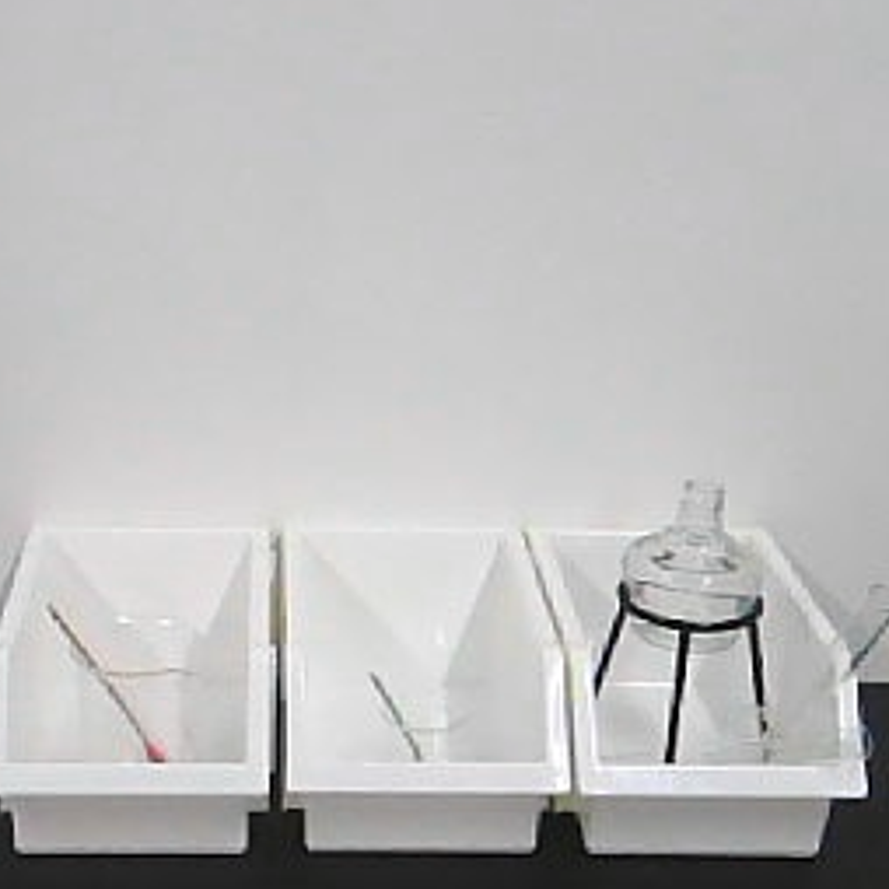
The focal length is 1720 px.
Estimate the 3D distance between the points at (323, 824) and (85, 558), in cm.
26.0
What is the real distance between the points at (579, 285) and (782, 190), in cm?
13.1
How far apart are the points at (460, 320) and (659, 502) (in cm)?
17.6
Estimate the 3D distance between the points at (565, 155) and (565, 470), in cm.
19.3
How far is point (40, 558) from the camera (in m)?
1.093
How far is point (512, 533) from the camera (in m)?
1.099
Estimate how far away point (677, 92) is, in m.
1.002
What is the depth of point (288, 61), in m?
0.991
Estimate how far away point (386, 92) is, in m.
0.997
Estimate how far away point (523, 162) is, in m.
1.014
